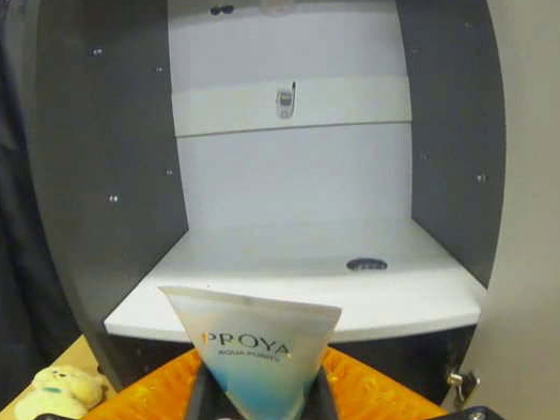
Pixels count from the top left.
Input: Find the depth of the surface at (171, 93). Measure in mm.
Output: 466 millimeters.
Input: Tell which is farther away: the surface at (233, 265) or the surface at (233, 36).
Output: The surface at (233, 36), by depth.
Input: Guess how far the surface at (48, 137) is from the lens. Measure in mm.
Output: Close to 212 millimeters.
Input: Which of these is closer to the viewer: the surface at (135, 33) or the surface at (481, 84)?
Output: It's the surface at (481, 84).
